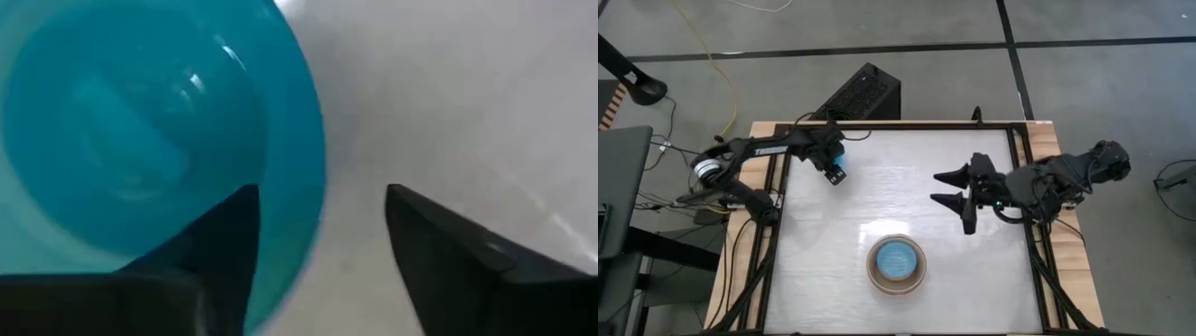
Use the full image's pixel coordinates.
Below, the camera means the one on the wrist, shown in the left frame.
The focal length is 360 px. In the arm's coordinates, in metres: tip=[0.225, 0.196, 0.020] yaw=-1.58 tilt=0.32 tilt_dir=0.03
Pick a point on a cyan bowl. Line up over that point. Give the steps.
Cyan bowl: pixel (121, 127)
Going straight down, the gripper lands at: (318, 192)
Offset right in the image ~ -0.071 m
Offset up in the image ~ 0.023 m
Image right, in the arm's axes = (cos(yaw), sin(yaw)) = (cos(-1.58), sin(-1.58)) = (-0.009, -1.000)
Image up, in the arm's axes = (-sin(yaw), cos(yaw)) = (1.000, -0.009)
Move = offset right * image right + offset up * image up = -0.071 * (-0.009, -1.000) + 0.023 * (1.000, -0.009) = (0.024, 0.071) m
Goal = tip + move = (0.225, 0.196) + (0.024, 0.071) = (0.249, 0.267) m
Length of the move = sqrt(0.024**2 + 0.071**2) = 0.075 m
Lined up before the move (within 0.02 m)? 0.075 >= 0.02, so no
